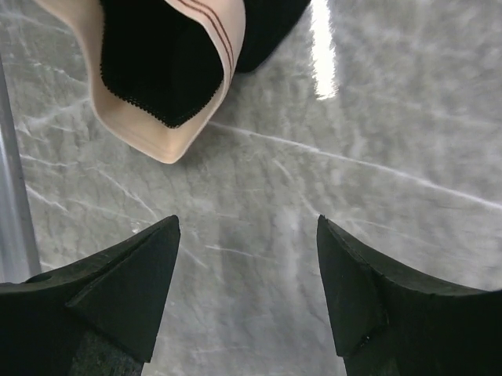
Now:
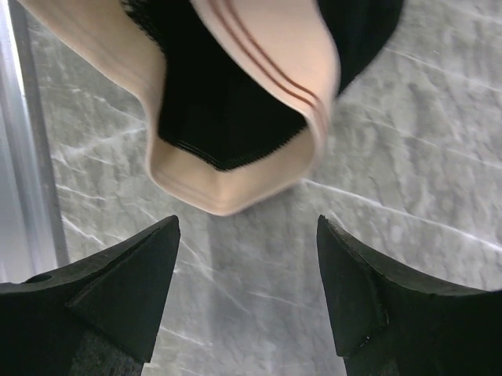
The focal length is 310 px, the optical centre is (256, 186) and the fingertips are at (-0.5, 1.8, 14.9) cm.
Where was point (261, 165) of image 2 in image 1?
[203, 113]
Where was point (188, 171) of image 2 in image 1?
[138, 121]
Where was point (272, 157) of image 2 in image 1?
[209, 103]
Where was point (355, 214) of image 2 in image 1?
[297, 161]
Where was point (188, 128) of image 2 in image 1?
[139, 87]
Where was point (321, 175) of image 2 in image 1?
[263, 127]
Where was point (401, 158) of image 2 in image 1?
[333, 106]
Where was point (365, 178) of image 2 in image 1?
[303, 127]
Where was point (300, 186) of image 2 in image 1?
[244, 138]
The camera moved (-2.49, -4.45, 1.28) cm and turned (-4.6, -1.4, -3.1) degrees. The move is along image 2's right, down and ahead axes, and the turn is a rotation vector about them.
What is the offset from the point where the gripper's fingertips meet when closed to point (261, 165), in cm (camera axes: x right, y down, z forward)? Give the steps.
Same point in image 1: (203, 113)
Lens distortion: small
Without the rotation = (203, 113) rotated by (4.6, 1.4, 3.1) degrees = (214, 84)
Shift in y = 84 − 165 = -81 px
Pixels from centre = 84 − 186 = -102 px
Depth = (focal length × move down − pixels from centre × move ahead) / shift = (310 × (-4.45) − (-102) × 1.28) / (-81) = (-1379.5 − (-130.56)) / (-81) = -1248.94 / (-81) = 15.4 cm
Right of the camera = (x − centre x) × depth / focal length = (261 − 256) × 15.4 / 310 = 0.2 cm
Down from the camera = (y − centre y) × depth / focal length = (165 − 186) × 15.4 / 310 = -1.0 cm
From the fingertips = (right, down, depth) − fingertips = (0.2, -1.0, 15.4) − (-0.5, 1.8, 14.9) = (0.7, -2.8, 0.5) cm
Is that point where the fingertips would close? no
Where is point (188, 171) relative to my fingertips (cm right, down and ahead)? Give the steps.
Same point in image 1: (138, 121)
Lens distortion: small
Without the rotation = (138, 121) rotated by (4.6, 1.4, 3.1) degrees = (149, 89)
Shift in y = 89 − 171 = -82 px
Pixels from centre = 89 − 186 = -97 px
Depth = (focal length × move down − pixels from centre × move ahead) / shift = (310 × (-4.45) − (-97) × 1.28) / (-82) = (-1379.5 − (-124.16)) / (-82) = -1255.34 / (-82) = 15.3 cm
Right of the camera = (x − centre x) × depth / focal length = (188 − 256) × 15.3 / 310 = -3.4 cm
Down from the camera = (y − centre y) × depth / focal length = (171 − 186) × 15.3 / 310 = -0.7 cm
From the fingertips = (right, down, depth) − fingertips = (-3.4, -0.7, 15.3) − (-0.5, 1.8, 14.9) = (-2.9, -2.5, 0.4) cm
Is that point where the fingertips would close? no
